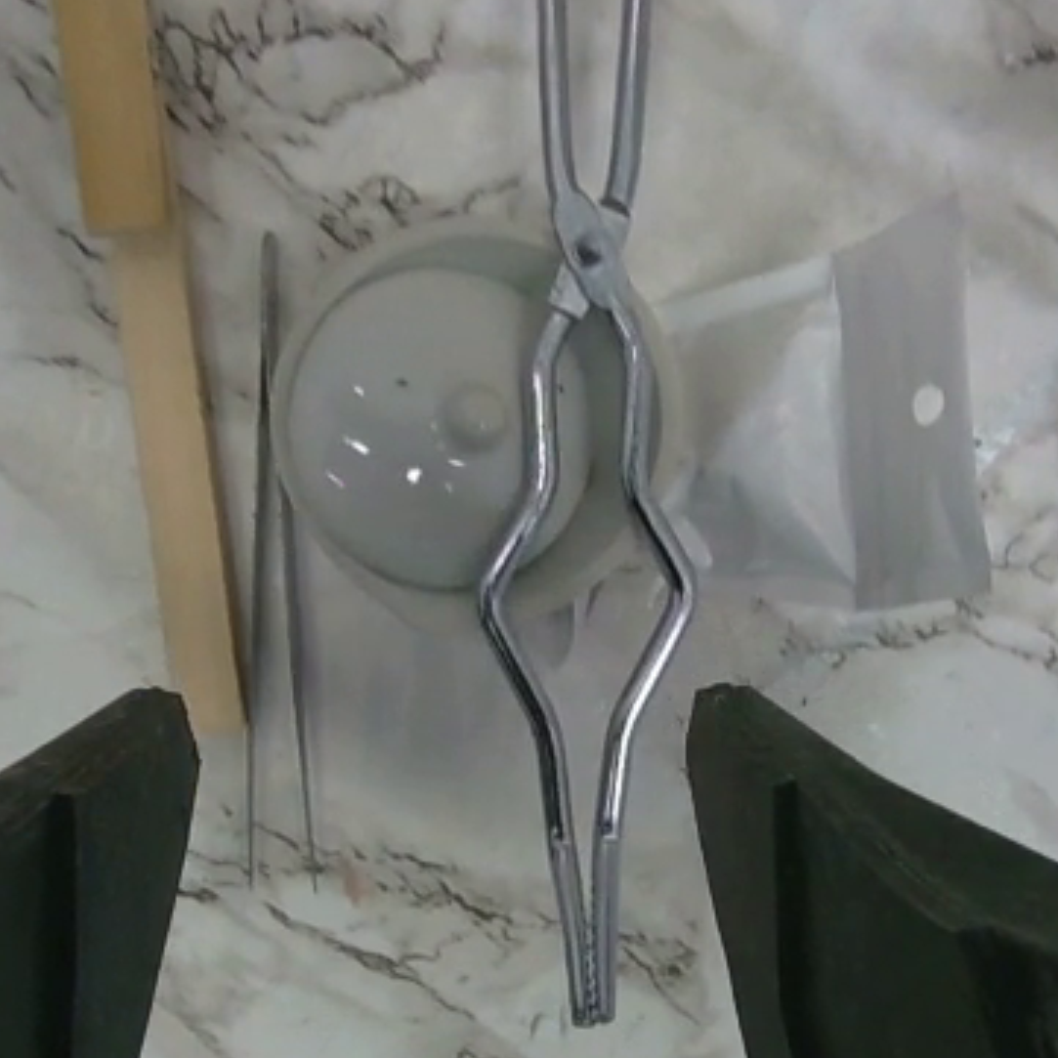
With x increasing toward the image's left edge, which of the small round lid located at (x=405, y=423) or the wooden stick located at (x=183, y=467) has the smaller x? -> the small round lid
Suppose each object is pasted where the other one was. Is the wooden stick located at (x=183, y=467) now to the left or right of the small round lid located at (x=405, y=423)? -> right
